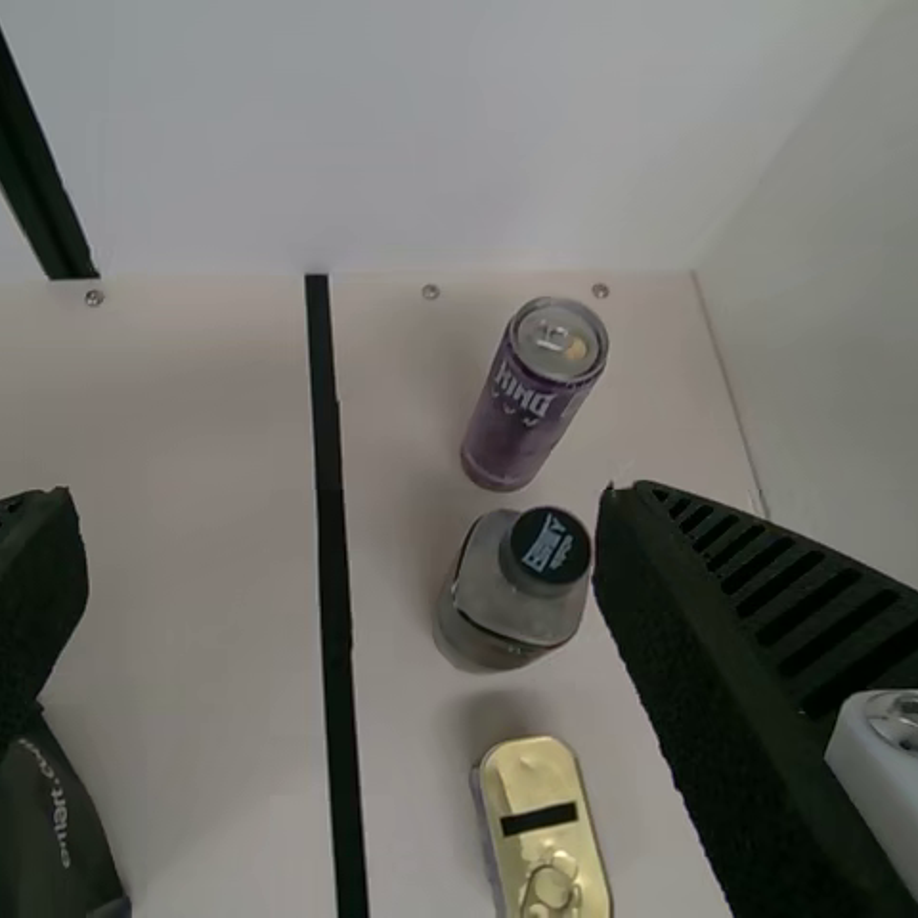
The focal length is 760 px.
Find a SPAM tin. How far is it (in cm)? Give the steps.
Position in the image: (540, 781)
Edge pixels: (488, 842), (591, 822)
Apparent size = sqrt((591 - 488)^2 + (842 - 822)^2) = 105 px
True size: about 5.6 cm
Depth = focal length * true size / apparent size = 760 * 5.6 / 105 = 40.5 cm
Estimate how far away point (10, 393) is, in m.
0.524
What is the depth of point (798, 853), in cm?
6.0
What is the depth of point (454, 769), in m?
0.445
